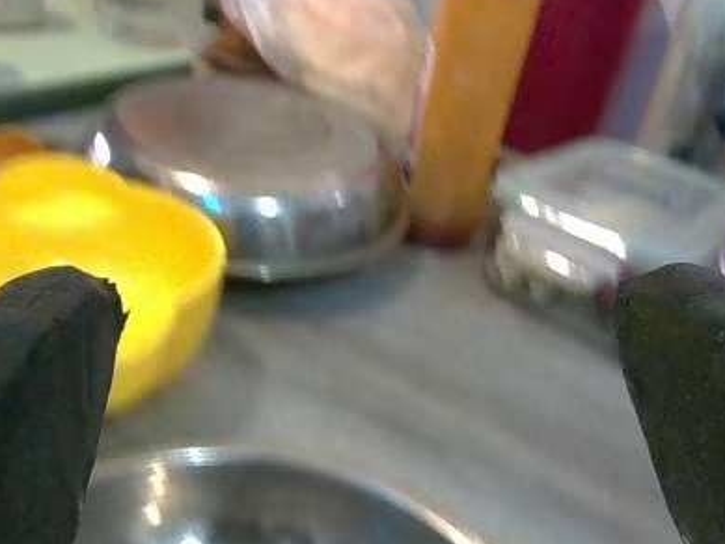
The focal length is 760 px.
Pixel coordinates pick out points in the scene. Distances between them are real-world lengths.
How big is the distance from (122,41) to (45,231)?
1.139 ft

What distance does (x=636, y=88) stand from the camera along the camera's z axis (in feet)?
1.884

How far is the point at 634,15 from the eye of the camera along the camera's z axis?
1.788 ft

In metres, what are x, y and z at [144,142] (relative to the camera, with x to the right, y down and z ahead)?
(-0.095, -0.057, 0.327)

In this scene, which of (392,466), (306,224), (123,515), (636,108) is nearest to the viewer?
(123,515)

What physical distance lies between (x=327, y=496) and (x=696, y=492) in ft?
0.446

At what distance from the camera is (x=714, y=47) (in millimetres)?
520

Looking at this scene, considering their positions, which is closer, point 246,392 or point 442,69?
point 246,392

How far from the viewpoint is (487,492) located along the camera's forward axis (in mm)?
253

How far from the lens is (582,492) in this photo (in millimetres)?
261

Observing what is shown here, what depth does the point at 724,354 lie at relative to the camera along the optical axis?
0.073 m

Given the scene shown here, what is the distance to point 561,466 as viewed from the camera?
27.1 cm

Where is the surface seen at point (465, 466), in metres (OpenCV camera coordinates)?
(0.035, 0.067, 0.261)

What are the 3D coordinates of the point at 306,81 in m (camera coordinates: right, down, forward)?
(-0.030, -0.104, 0.409)

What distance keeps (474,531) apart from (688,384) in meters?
0.172

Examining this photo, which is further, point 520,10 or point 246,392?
point 520,10

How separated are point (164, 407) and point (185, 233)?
7.0 centimetres

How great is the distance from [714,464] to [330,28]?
1.255ft

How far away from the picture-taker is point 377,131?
368mm

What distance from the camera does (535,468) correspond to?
267 millimetres

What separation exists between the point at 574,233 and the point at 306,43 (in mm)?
186

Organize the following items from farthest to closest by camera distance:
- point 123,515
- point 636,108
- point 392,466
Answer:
point 636,108
point 392,466
point 123,515

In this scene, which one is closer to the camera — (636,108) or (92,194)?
(92,194)
